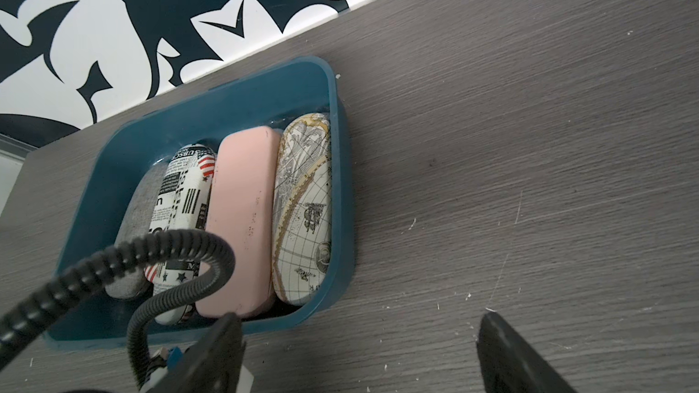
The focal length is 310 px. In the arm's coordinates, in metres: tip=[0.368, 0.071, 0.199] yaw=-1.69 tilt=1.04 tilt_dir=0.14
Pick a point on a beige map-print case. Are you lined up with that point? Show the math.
Beige map-print case: at (304, 207)
Spot straight below the gripper: (460, 336)
Error right in the picture ~ -0.104 m
Error up in the picture ~ 0.086 m
Picture right, in the arm's axes = (cos(yaw), sin(yaw)) = (cos(-1.69), sin(-1.69)) = (-0.119, -0.993)
Picture up, in the arm's axes = (-sin(yaw), cos(yaw)) = (0.993, -0.119)
Move = error right * picture right + error up * picture up = -0.104 * (-0.119, -0.993) + 0.086 * (0.993, -0.119) = (0.098, 0.093) m
New position = tip + move = (0.368, 0.071) + (0.098, 0.093) = (0.466, 0.164) m
Length of the move = sqrt(0.098**2 + 0.093**2) = 0.135 m
Lined up (within 0.02 m)? 0.135 >= 0.02, so no
